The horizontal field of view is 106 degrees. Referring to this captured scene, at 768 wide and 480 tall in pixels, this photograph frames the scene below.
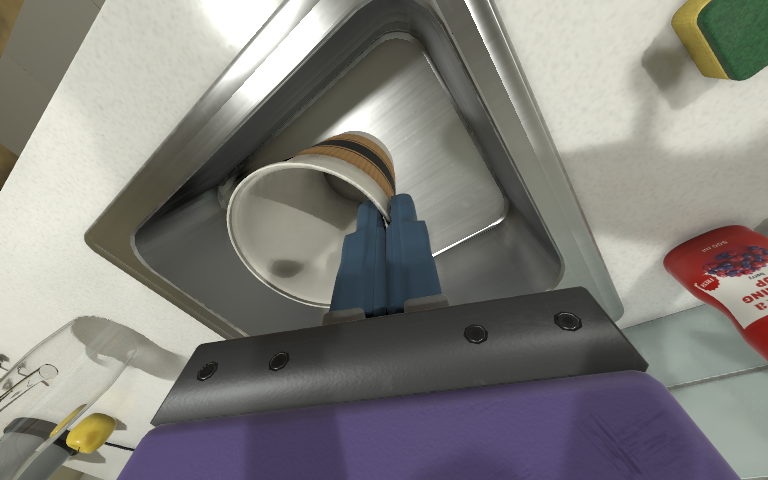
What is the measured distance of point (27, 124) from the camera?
125.5 centimetres

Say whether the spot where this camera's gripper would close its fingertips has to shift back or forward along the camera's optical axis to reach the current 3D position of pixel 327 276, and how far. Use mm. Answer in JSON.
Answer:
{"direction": "forward", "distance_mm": 36}

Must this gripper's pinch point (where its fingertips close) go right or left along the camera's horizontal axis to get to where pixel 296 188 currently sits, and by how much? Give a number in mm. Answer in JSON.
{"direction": "left", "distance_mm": 65}

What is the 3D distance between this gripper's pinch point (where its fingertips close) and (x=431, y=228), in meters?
0.388

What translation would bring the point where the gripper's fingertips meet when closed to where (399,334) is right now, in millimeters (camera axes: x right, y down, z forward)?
(0, 31, -90)

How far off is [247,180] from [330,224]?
9.4cm

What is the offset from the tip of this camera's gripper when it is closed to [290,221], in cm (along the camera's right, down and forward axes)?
(-6.7, -0.2, 4.4)

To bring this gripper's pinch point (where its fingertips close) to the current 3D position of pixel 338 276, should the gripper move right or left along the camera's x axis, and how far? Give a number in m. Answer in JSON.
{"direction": "left", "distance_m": 0.019}

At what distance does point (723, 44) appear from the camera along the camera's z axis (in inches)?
7.74

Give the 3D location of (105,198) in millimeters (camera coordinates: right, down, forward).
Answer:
(-332, -50, 345)

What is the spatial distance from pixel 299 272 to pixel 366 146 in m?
0.091

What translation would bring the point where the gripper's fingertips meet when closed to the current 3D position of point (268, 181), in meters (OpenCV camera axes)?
(-0.067, -0.022, 0.006)

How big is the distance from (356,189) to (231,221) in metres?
0.116

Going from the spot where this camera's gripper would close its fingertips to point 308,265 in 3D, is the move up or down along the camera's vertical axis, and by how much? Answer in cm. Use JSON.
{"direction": "down", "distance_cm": 2.7}

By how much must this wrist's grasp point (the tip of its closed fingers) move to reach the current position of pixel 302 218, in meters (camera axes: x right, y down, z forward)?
(-0.062, -0.005, 0.055)

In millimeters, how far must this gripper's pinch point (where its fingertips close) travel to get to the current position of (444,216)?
378

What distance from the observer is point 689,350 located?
34.0 cm

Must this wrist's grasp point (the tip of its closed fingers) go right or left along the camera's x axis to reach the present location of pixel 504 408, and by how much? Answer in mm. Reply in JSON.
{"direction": "right", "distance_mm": 16}

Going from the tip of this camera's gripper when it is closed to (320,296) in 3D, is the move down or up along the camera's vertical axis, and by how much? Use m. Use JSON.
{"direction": "down", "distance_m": 0.045}

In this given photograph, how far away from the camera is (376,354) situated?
60mm
